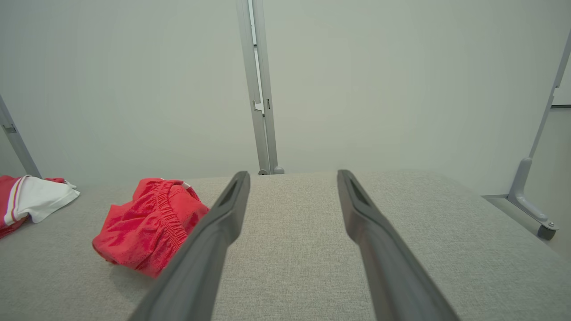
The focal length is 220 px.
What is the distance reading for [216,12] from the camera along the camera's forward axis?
2.168 ft

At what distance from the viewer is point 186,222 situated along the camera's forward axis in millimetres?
270

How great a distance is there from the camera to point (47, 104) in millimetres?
782

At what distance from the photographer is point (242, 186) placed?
0.324 ft

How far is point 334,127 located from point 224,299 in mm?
665

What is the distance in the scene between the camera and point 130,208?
0.954 feet

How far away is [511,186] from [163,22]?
1.41 m

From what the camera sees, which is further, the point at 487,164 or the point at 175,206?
the point at 487,164

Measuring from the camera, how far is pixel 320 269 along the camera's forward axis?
26.5 cm

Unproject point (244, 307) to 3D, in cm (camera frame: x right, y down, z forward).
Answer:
(-4.2, 15.5, 22.9)

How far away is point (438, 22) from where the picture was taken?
65.3cm

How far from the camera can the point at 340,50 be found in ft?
2.29

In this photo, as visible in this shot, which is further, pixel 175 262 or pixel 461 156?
pixel 461 156

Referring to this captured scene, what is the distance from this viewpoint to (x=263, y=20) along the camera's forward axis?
0.67m

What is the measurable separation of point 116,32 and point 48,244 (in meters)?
0.67

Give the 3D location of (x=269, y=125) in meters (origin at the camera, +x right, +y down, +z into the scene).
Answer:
(-0.058, -0.124, 0.803)

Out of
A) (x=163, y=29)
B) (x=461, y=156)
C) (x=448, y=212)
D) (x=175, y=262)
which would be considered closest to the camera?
(x=175, y=262)

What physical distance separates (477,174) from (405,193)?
26.74 inches

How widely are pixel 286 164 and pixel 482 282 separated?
0.68 m

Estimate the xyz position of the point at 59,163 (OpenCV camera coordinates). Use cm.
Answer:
(-93.8, 1.3, 87.4)

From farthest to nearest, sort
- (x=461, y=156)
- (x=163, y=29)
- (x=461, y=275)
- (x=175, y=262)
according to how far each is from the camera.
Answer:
(x=461, y=156), (x=163, y=29), (x=461, y=275), (x=175, y=262)

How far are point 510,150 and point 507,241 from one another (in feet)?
2.48

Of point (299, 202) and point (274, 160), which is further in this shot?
point (274, 160)
